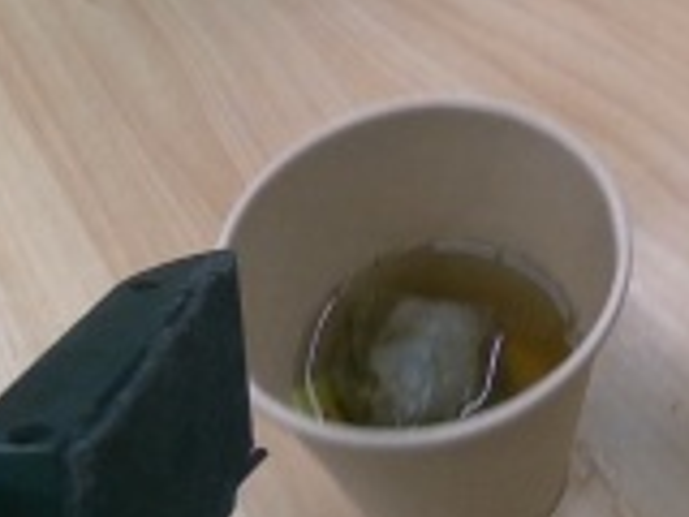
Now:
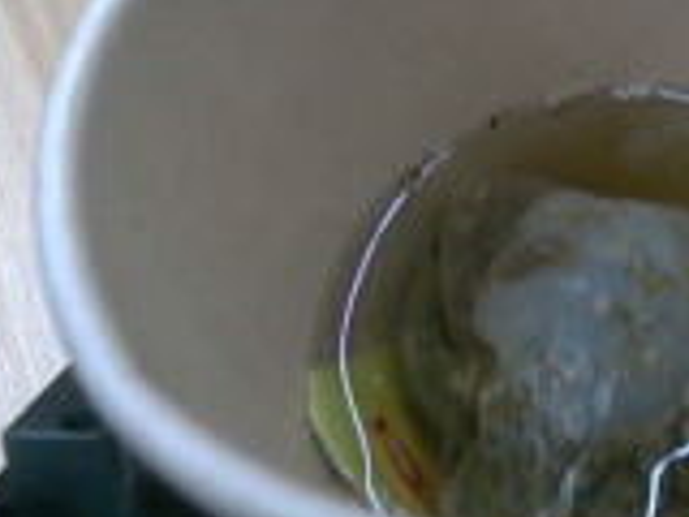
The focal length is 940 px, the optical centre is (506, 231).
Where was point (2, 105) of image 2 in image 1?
[50, 224]
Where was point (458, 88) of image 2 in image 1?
[359, 249]
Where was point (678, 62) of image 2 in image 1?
[467, 232]
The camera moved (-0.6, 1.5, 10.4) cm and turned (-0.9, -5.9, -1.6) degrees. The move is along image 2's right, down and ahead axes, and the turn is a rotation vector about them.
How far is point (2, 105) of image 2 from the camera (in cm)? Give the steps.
Match in image 1: (50, 224)
Lens distortion: small
Without the rotation = (50, 224) rotated by (0.9, 5.9, 1.6) degrees = (165, 199)
Parallax in x = 165 - 2 = 163 px
Pixels from centre = 165 - 506 = -341 px
Depth = (focal length * move right - pixels from centre * move ahead) / parallax = (940 * (-0.6) - (-341) * 10.4) / 163 = (-564 - (-3546.4)) / 163 = 2982.4 / 163 = 18.3 cm
